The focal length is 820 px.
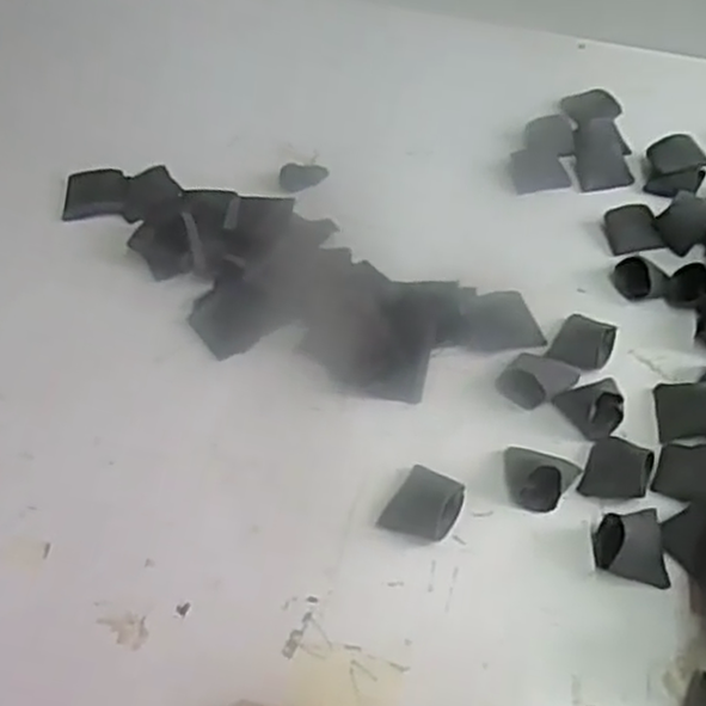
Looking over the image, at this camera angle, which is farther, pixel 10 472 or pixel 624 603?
pixel 10 472

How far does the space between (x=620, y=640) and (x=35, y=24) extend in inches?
29.17

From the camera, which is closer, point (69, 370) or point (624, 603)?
point (624, 603)

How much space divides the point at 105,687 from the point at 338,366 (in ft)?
0.749

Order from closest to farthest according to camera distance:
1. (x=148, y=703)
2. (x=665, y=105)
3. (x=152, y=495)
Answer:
(x=148, y=703) < (x=152, y=495) < (x=665, y=105)

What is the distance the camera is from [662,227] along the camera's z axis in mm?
618

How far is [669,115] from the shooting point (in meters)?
0.728

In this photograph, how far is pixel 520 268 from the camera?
1.989ft

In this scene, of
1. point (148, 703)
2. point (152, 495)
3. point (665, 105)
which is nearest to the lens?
point (148, 703)

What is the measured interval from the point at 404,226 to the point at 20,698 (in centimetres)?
39.9

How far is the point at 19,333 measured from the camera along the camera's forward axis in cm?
56.5

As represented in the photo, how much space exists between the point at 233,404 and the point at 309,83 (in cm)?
37.2

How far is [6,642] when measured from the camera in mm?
432

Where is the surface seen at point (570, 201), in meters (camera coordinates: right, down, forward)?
(0.171, -0.120, 0.644)

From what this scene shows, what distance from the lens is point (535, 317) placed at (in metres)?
0.580

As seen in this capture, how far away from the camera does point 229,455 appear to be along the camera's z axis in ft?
1.654

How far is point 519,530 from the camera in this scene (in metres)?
0.478

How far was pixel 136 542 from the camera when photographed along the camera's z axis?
46.8 centimetres

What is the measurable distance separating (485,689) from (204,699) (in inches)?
5.59

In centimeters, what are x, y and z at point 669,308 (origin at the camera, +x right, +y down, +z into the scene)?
(22.5, -3.2, 58.6)

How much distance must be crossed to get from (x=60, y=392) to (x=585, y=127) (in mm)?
476

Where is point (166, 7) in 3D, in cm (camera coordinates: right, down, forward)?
(-19.5, -36.0, 84.4)

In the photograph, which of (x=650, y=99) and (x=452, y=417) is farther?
(x=650, y=99)
